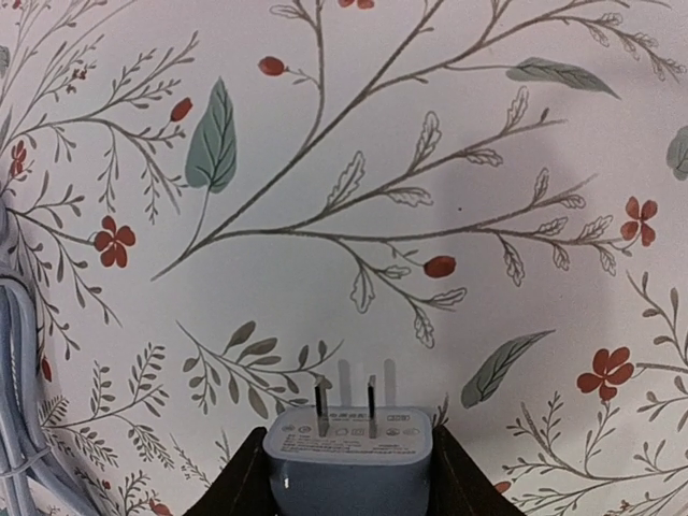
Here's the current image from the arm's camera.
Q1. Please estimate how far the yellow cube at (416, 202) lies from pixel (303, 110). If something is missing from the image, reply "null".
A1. null

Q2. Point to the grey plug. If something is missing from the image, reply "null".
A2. (346, 449)

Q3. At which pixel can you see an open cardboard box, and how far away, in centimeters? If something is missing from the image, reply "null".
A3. null

